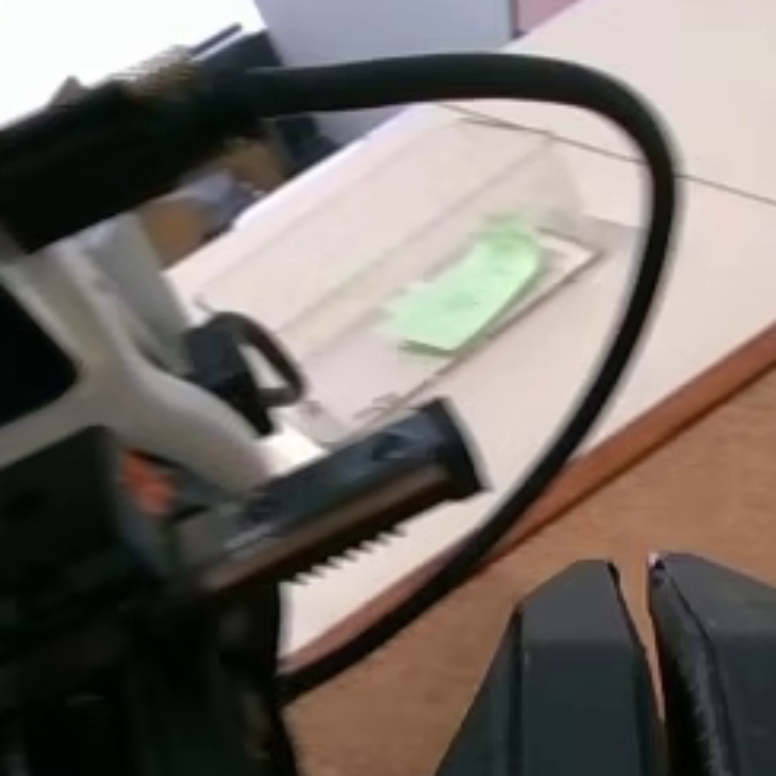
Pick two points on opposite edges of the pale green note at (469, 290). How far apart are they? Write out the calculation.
True size ~ 7.0 cm
Endpoints: (403, 344), (535, 238)
Size in the image = sqrt((535 - 403)**2 + (344 - 238)**2) = 169 px
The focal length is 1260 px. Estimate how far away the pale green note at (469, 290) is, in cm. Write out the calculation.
Depth = focal length * true size / size in the image = 1260 * 7.0 / 169 = 52.2 cm
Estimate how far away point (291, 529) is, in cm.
17.2
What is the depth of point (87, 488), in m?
0.159
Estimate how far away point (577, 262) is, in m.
0.521
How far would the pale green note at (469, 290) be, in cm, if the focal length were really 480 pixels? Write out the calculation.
Depth = focal length * true size / size in the image = 480 * 7.0 / 169 = 19.9 cm
